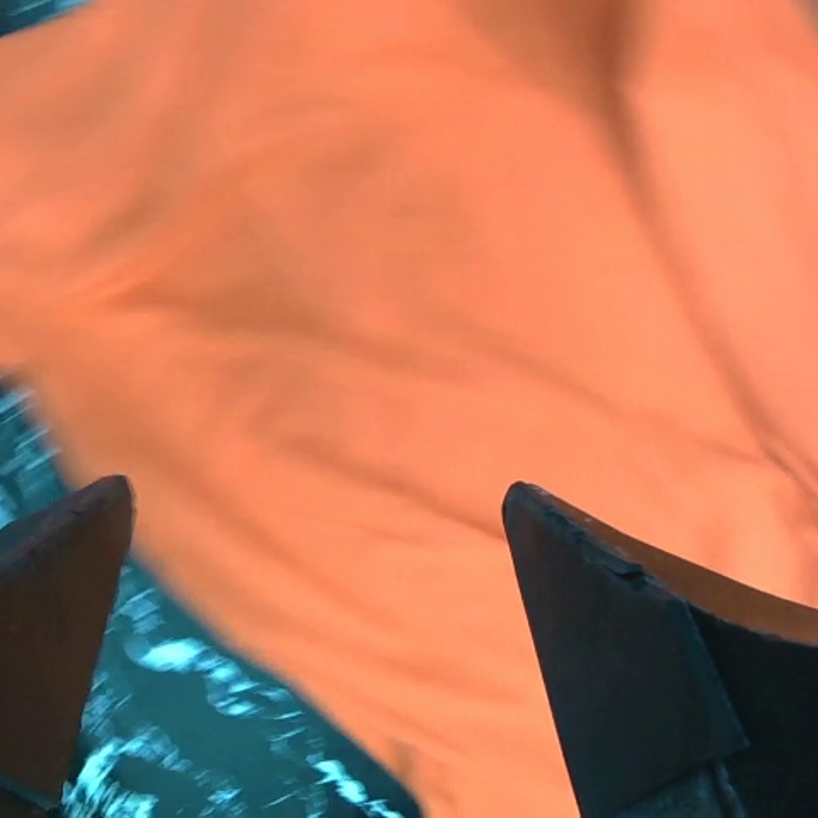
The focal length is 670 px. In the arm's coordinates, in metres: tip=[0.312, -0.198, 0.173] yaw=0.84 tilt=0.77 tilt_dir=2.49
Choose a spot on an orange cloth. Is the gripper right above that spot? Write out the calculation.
Orange cloth: at (336, 268)
Going straight down, the gripper lands at: (348, 422)
Offset right in the image: about -0.007 m
Offset up in the image: about 0.070 m
Image right, in the arm's axes = (cos(yaw), sin(yaw)) = (cos(0.84), sin(0.84)) = (0.667, 0.745)
Image up, in the arm's axes = (-sin(yaw), cos(yaw)) = (-0.745, 0.667)
Move = offset right * image right + offset up * image up = -0.007 * (0.667, 0.745) + 0.070 * (-0.745, 0.667) = (-0.057, 0.041) m
Goal = tip + move = (0.312, -0.198) + (-0.057, 0.041) = (0.255, -0.157) m
Length of the move = sqrt((-0.057)^2 + 0.041^2) = 0.070 m
Lined up (within 0.02 m)? 0.070 >= 0.02, so no
